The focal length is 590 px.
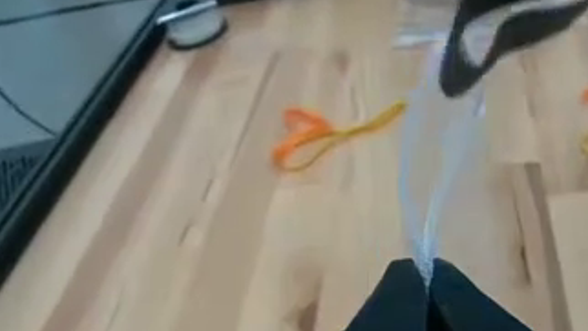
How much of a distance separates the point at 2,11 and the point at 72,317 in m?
3.601

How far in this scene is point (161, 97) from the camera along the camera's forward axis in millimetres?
568

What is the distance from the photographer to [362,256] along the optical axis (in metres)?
0.344

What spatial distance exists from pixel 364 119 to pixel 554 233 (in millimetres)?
177

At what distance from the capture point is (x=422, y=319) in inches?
3.09

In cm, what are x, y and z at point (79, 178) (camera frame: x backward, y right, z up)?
(-50.2, -17.1, -1.1)

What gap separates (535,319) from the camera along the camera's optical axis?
277 millimetres

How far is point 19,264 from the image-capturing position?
1.433 feet

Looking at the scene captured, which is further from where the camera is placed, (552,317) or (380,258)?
(380,258)

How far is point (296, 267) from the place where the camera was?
354 millimetres

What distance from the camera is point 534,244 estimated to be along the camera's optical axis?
31.3cm

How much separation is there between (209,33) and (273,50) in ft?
0.286

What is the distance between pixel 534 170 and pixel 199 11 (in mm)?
394

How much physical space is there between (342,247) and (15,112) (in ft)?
7.955

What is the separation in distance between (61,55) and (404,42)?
259.4cm

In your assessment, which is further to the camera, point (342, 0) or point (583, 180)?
point (342, 0)

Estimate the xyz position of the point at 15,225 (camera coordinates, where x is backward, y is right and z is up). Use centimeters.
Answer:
(-44.5, -19.6, -4.3)

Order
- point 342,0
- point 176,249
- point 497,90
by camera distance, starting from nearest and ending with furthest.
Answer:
point 176,249 → point 497,90 → point 342,0

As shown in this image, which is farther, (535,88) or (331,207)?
(535,88)

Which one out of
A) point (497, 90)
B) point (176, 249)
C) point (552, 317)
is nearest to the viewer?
point (552, 317)

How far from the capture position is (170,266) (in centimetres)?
38.8

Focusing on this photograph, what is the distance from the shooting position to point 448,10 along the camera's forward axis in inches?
21.25

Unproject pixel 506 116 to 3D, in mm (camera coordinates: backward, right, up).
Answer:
(-402, 149, 35)
